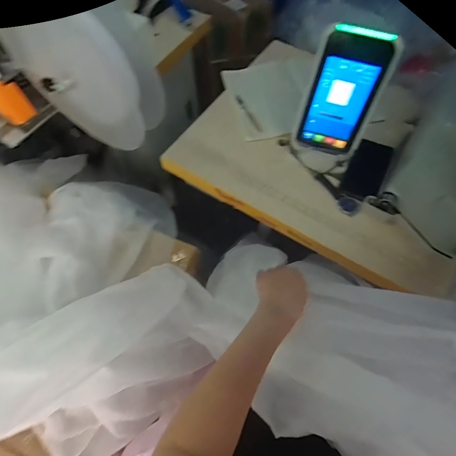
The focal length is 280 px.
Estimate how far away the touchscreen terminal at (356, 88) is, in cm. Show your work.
Edge pixels: (367, 28), (330, 154)
Real size ≈ 23.3 cm
Size in the image = √((367 − 330)² + (154 − 28)²) = 131 px
Depth = focal length × real size ÷ size in the image = 280 × 23.3 ÷ 131 = 49.8 cm
